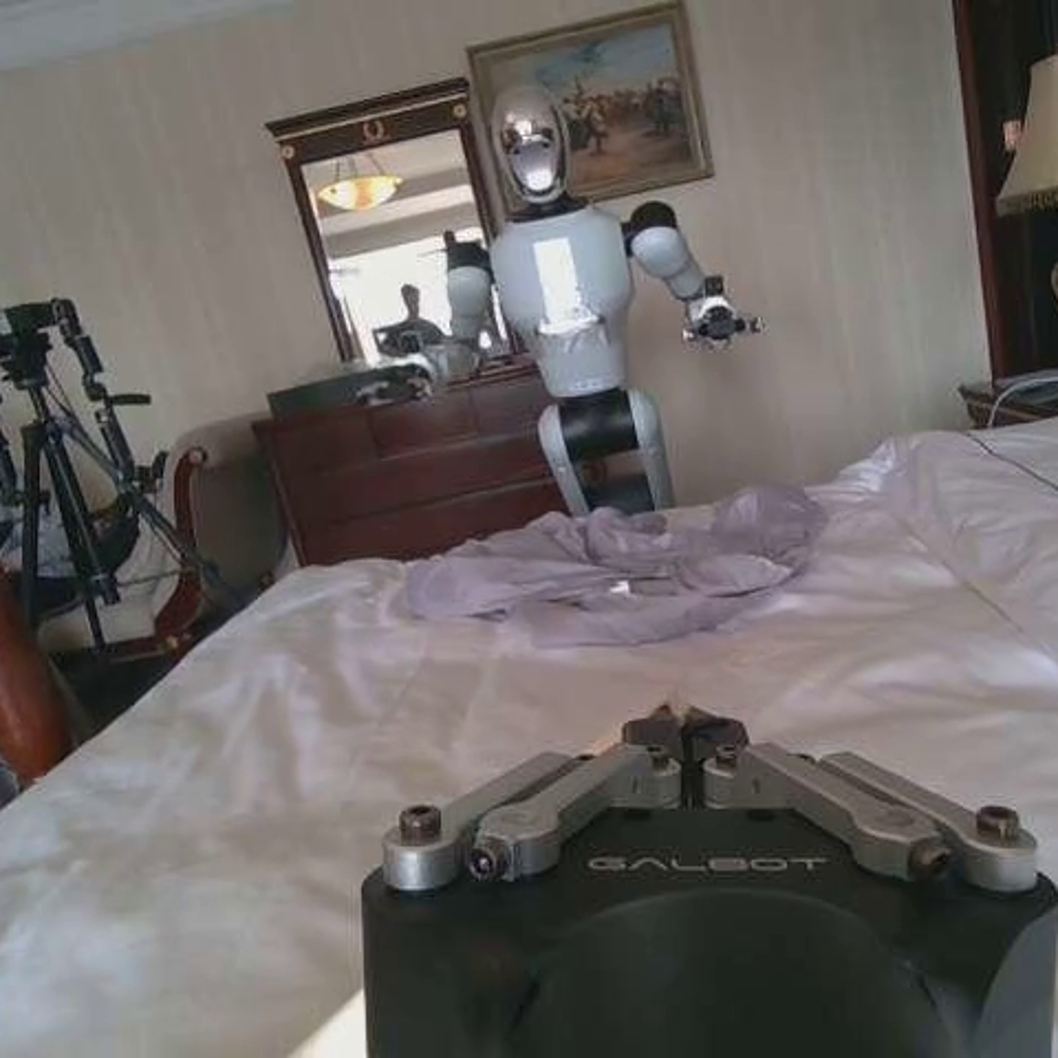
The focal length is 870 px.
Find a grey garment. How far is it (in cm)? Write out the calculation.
Location: (605, 578)
Edge pixels: (411, 602), (809, 551)
Apparent span = sqrt((809 - 411)**2 + (602 - 551)**2) = 401 px
Actual span ~ 56.9 cm
Distance = focal length * actual span / apparent span = 870 * 56.9 / 401 = 123.4 cm
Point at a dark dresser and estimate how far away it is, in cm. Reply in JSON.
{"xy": [404, 479], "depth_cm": 305.8}
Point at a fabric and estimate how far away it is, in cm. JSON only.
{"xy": [157, 902], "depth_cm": 62.7}
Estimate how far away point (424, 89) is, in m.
3.13
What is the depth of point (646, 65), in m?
3.15
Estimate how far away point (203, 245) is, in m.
3.31
